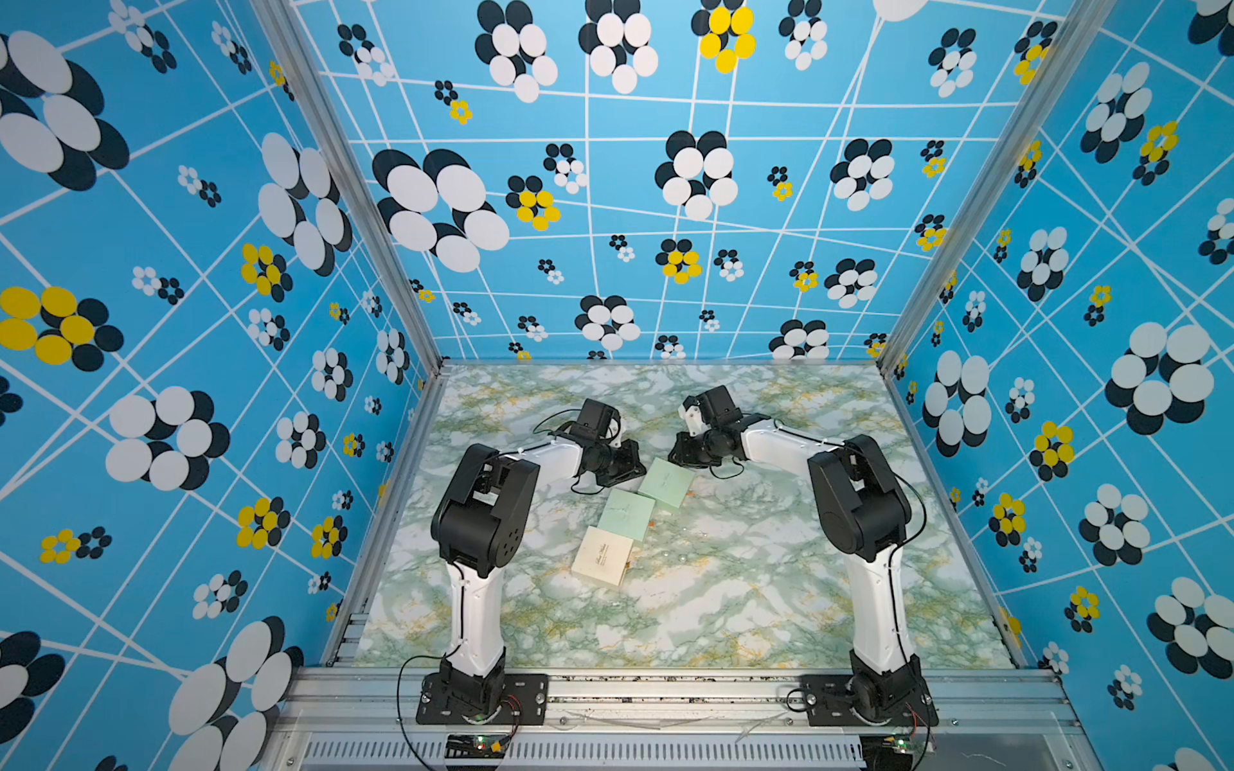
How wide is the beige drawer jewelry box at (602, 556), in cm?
9.4
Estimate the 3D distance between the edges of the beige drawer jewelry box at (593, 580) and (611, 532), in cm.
8.9
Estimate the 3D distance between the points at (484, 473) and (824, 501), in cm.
42.9
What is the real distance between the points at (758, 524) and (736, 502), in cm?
6.0
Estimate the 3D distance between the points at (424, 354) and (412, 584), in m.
0.590
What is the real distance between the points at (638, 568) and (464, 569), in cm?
40.8
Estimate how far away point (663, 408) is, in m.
1.142
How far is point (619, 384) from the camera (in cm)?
118.3
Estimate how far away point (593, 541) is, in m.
0.889
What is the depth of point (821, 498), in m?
0.597
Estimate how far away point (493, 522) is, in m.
0.542
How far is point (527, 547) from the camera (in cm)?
92.0
